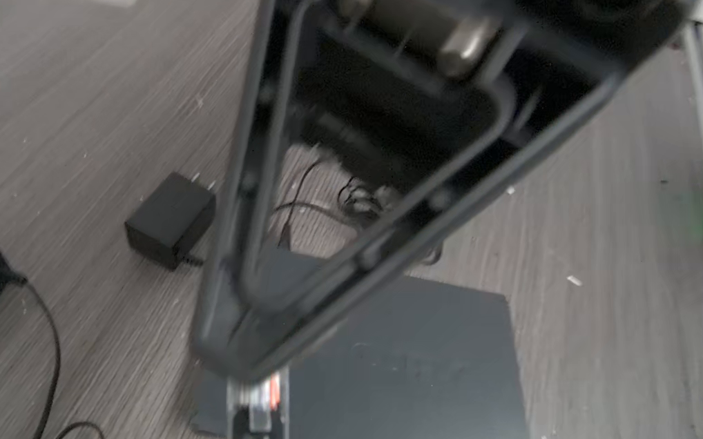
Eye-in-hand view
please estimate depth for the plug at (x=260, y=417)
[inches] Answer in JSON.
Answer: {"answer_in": 3.3}
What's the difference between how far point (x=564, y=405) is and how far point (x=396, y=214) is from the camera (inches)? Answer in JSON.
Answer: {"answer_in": 7.8}
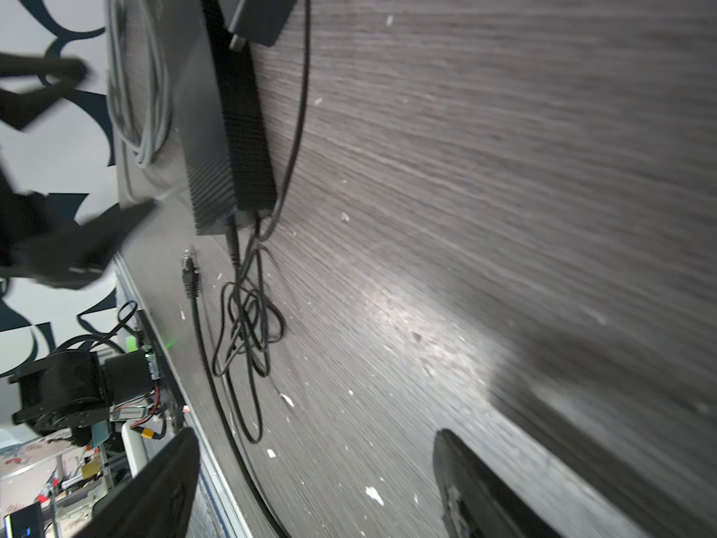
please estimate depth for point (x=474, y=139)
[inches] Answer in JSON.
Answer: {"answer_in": 4.0}
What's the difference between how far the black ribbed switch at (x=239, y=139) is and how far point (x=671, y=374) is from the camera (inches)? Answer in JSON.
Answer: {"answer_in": 3.0}
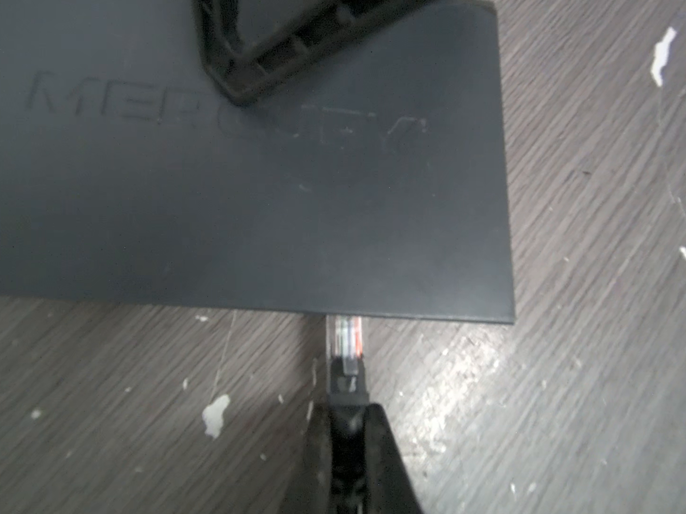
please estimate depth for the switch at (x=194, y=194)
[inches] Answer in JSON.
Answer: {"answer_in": 3.3}
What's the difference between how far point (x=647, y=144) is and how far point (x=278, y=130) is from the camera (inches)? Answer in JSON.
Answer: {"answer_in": 1.4}
